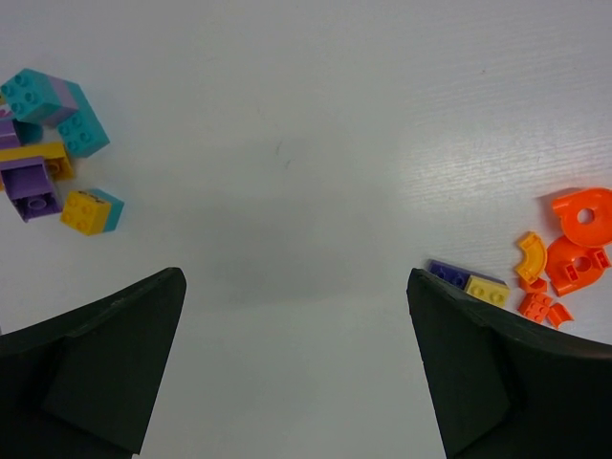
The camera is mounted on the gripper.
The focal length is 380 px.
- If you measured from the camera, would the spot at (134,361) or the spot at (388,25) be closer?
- the spot at (134,361)
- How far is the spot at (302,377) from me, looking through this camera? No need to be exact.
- 36 centimeters
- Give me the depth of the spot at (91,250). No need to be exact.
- 38 centimeters
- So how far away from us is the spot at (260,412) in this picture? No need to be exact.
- 38 centimeters
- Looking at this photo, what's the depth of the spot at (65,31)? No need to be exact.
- 35 centimeters
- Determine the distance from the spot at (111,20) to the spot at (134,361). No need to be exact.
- 35 centimeters
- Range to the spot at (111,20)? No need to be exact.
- 34 centimeters
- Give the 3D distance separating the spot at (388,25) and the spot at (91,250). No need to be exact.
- 35 centimeters
